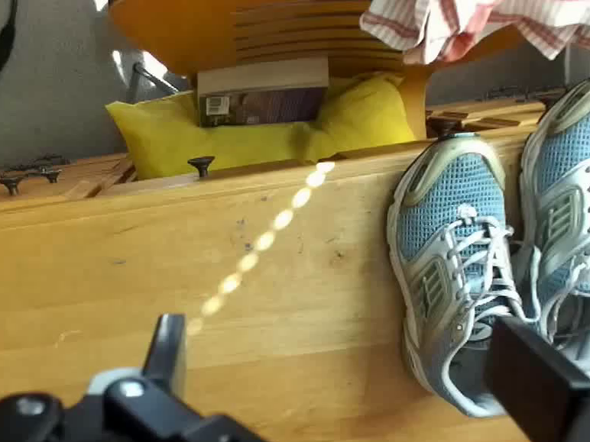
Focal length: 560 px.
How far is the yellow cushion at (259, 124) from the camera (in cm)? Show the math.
Physical span ≈ 40.1 cm
Opposite edges: (125, 139), (404, 110)
Span in the image = √((404 - 125)² + (139 - 110)²) = 281 px
Depth = focal length × physical span / span in the image = 560 × 40.1 / 281 = 79.9 cm
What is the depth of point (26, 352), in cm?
58.6
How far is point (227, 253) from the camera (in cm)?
55.6
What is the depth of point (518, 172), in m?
0.531
